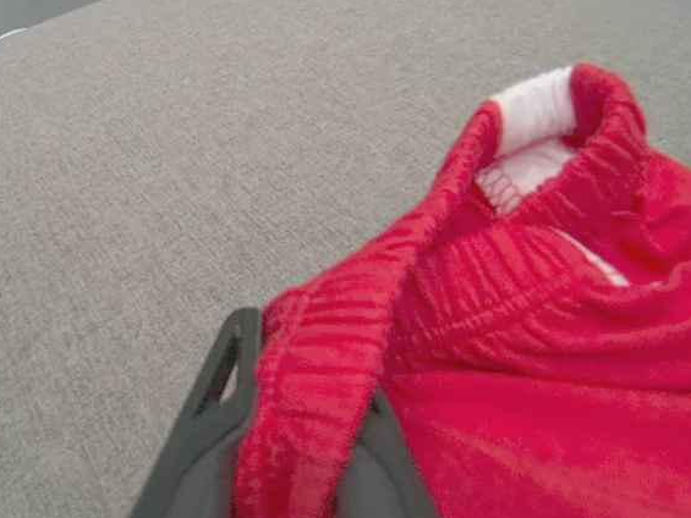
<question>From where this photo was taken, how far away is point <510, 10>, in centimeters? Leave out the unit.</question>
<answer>32.9</answer>
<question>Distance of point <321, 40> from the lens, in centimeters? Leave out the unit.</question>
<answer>31.4</answer>
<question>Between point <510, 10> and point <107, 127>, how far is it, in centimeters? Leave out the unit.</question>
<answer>21.6</answer>
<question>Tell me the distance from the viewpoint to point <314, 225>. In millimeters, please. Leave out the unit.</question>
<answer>212</answer>
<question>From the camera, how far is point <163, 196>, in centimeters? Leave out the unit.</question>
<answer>23.2</answer>
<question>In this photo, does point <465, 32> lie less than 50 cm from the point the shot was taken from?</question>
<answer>Yes</answer>
